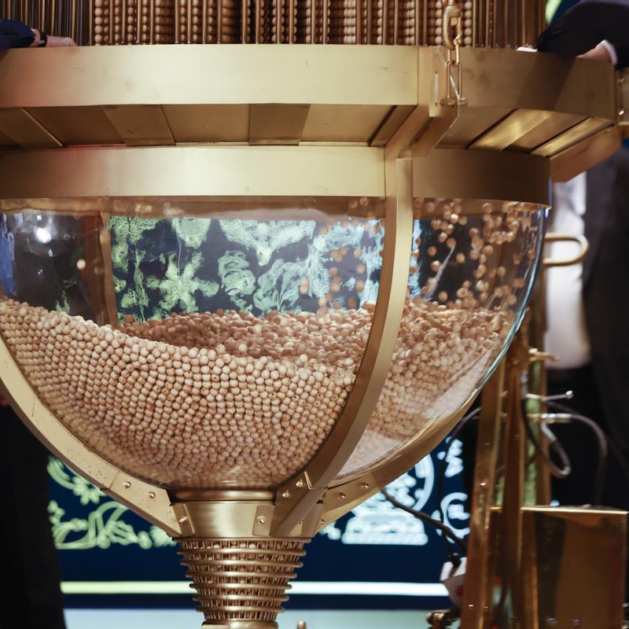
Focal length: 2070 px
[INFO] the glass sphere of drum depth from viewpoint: 13.1 feet
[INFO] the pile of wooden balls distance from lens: 13.1 feet
